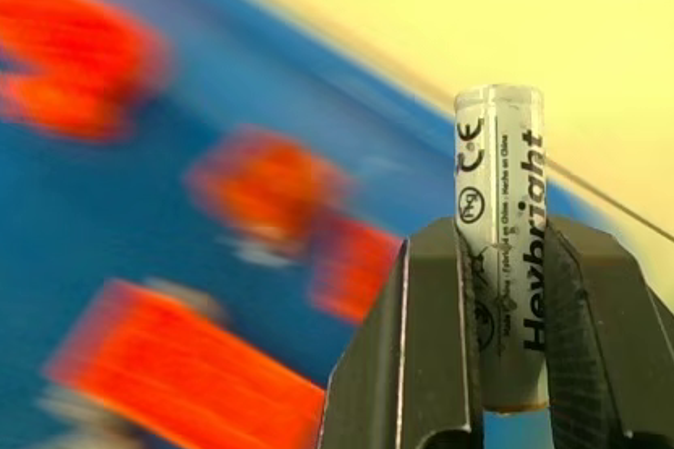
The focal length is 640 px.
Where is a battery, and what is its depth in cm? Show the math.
Pixel: (498, 243)
Endpoints: (500, 85), (500, 409)
Span in pixels = 409 - 85 = 324 px
Actual span ≈ 4.6 cm
Distance from the camera = focal length · actual span / span in pixels = 640 · 4.6 / 324 = 9.1 cm
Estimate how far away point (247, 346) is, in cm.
17.6
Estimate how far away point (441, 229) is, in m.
0.092
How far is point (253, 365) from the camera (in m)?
0.171
